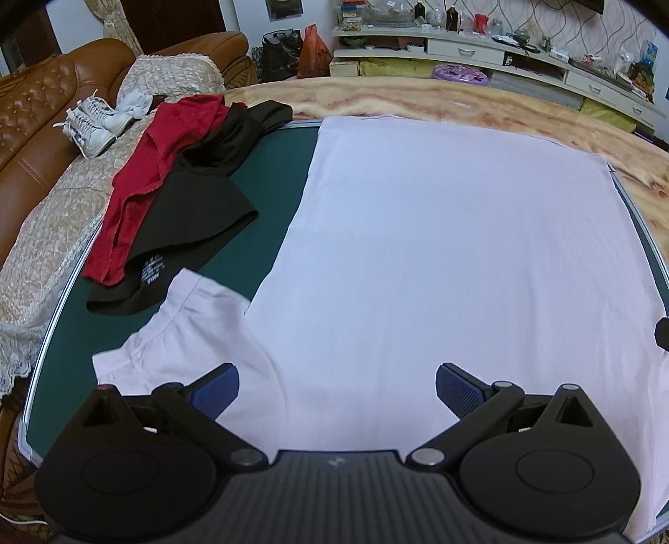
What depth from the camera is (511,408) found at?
0.07 meters

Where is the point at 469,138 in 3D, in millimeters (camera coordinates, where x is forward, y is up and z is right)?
(403, 227, 199)

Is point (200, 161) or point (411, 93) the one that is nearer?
point (200, 161)

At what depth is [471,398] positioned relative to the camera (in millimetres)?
100

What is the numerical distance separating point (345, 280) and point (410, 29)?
5.883 feet

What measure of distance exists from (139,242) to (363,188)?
0.26 m

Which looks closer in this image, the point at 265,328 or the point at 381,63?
the point at 265,328

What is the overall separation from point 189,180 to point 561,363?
1.486ft

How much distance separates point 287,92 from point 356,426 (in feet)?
2.19

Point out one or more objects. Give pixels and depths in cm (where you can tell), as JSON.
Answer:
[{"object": "black garment", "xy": [197, 201], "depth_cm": 33.5}, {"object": "brown leather sofa", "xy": [34, 113]}, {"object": "pale lilac T-shirt", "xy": [439, 251], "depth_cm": 29.7}, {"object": "red garment", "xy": [142, 176], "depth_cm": 34.2}, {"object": "dark green mat", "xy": [268, 176], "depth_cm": 39.3}]

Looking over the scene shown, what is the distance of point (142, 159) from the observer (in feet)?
1.15

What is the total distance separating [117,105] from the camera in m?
0.89

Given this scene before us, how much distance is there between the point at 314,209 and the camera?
341 millimetres

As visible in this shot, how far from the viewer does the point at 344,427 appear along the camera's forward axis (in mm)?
219

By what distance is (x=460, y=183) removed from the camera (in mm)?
349

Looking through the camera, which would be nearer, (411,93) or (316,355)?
(316,355)

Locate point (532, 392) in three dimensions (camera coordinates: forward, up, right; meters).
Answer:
(0.215, -0.089, 0.165)

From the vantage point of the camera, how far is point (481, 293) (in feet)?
0.88
